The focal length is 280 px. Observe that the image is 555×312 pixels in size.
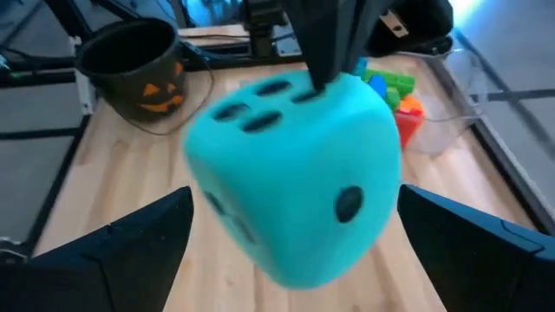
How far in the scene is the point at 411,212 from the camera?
99 mm

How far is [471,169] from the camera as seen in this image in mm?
464

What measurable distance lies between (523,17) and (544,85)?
2.914ft

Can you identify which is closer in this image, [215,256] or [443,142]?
[215,256]

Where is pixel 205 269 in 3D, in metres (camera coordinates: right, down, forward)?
(-0.096, 0.159, 0.386)

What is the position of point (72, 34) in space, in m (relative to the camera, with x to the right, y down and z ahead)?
(-0.404, -0.237, 0.553)

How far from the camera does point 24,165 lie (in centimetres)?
152.3

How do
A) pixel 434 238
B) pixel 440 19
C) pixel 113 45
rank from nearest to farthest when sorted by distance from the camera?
pixel 434 238 < pixel 440 19 < pixel 113 45

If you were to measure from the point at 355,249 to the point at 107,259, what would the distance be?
103 mm

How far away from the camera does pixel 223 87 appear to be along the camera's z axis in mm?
610

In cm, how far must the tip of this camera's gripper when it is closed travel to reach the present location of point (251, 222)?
2.2

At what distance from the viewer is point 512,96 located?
5.839ft

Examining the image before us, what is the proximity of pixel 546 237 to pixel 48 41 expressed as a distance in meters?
3.202

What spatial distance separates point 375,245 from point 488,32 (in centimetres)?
262.2

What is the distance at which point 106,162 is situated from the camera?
50.2 centimetres

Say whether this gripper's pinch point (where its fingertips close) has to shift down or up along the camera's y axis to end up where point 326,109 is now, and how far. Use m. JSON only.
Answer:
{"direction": "up", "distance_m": 0.036}

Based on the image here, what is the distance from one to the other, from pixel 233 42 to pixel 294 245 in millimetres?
670

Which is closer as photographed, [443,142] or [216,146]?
[216,146]

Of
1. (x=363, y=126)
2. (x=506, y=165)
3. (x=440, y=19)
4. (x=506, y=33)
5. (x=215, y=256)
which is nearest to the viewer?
(x=363, y=126)

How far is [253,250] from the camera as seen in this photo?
0.410ft

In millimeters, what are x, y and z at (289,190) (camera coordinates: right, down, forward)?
(5, 13, 103)

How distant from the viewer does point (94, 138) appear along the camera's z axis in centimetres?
53.7

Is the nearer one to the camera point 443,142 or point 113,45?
point 443,142

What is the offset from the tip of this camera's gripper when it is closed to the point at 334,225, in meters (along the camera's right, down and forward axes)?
(0.014, 0.012, 0.008)

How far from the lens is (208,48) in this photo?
667mm

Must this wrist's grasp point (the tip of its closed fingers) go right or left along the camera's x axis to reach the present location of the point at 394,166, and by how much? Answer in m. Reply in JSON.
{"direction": "right", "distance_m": 0.044}
